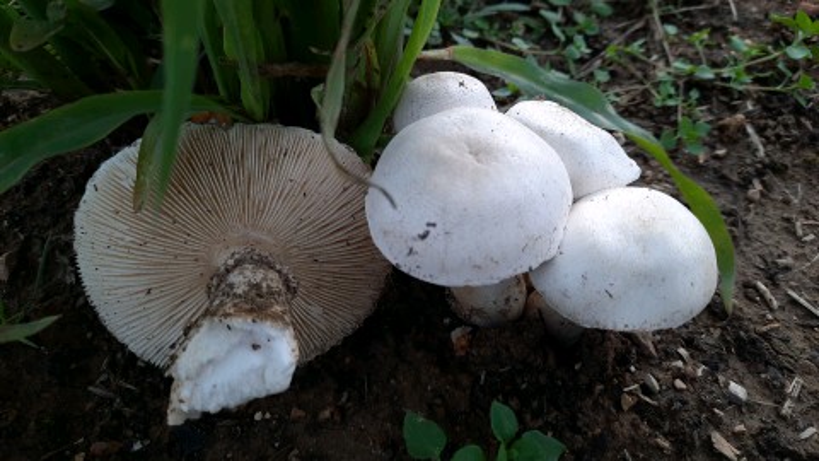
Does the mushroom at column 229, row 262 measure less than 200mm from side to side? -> Yes.
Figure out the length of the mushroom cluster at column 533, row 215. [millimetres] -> 116mm.
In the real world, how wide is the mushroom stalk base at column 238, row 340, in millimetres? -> 34mm.
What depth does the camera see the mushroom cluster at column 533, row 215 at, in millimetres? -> 352mm.
